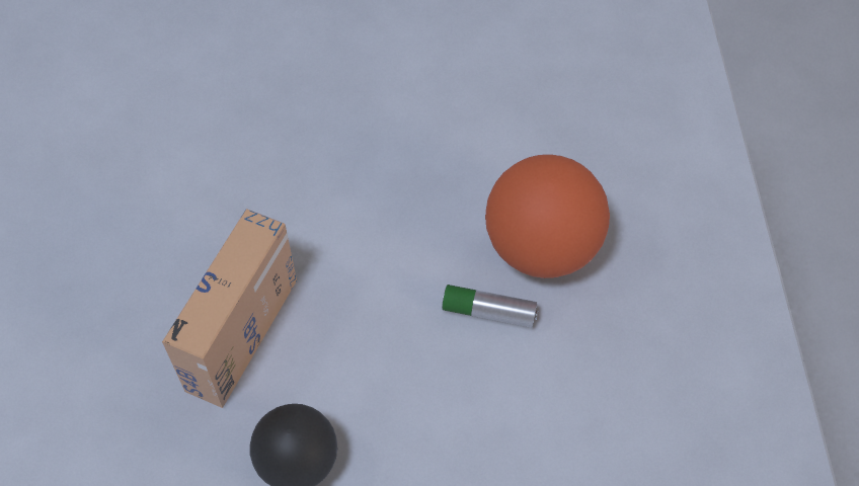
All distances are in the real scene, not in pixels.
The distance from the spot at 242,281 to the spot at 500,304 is 5.5 inches.
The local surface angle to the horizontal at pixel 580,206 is 35 deg.
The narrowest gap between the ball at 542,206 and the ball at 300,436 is 5.0 inches.
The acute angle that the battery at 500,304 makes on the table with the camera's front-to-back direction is 77 deg.
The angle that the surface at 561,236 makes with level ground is 50 deg.
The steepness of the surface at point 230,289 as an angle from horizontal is 0 deg.
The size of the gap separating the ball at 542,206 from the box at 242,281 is 4.2 inches.
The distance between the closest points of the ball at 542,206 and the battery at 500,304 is 0.5 inches.
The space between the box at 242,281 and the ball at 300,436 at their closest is 1.1 inches.
